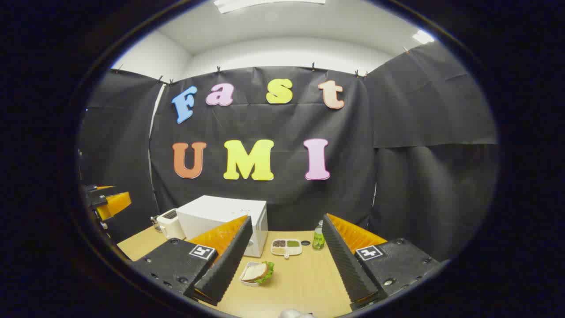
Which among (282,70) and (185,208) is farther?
(282,70)

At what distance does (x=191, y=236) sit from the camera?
52.3 centimetres

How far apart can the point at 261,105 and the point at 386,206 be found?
1.211 metres

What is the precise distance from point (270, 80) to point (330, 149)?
77.1 centimetres

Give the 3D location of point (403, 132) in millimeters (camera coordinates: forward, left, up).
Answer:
(613, -719, 205)

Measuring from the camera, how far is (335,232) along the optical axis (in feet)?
0.335

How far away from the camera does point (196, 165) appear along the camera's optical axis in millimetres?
945

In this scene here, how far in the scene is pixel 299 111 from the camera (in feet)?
3.144

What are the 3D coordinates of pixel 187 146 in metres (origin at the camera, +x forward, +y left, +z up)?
(0.931, 0.770, 0.146)

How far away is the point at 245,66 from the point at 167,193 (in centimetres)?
144.5

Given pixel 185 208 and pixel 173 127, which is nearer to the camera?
pixel 185 208

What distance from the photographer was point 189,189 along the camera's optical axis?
3.087 ft

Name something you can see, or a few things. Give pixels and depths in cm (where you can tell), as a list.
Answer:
- sandwich [258, 271]
- tabletop [304, 282]
- green bottle [318, 238]: 59.5 cm
- white toaster [170, 223]
- divided tray [287, 246]: 65.2 cm
- microwave oven [220, 216]: 54.3 cm

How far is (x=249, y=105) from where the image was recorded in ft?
3.155

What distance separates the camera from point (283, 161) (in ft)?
3.207

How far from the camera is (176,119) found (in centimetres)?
91.3

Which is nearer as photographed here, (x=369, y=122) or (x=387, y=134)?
(x=387, y=134)

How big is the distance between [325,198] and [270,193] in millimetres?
392
